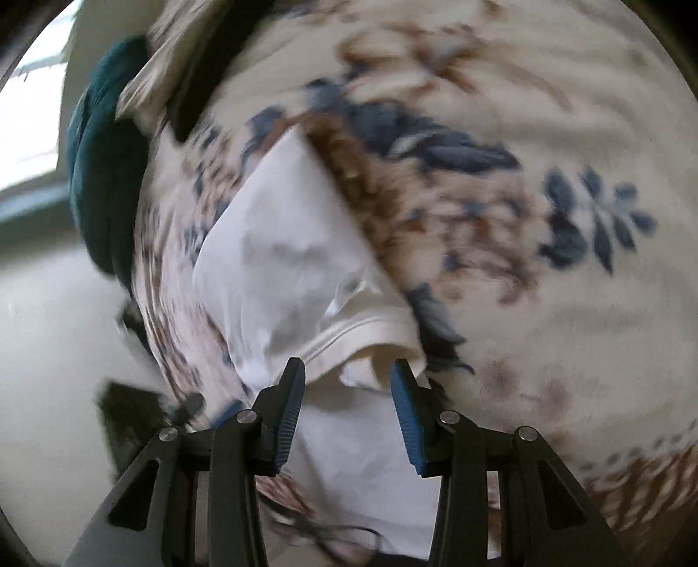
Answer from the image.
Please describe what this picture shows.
A two-fingered gripper is positioned over a white piece of cloth lying on a cream blanket with a blue and brown floral pattern.
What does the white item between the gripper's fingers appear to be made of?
It appears to be made of soft fabric.
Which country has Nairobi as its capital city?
Nairobi is the capital city of Kenya.
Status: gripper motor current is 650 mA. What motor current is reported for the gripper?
The reported gripper motor current is 650 mA.
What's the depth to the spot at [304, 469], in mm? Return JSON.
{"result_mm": 283}
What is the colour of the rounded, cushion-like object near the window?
Dark teal green
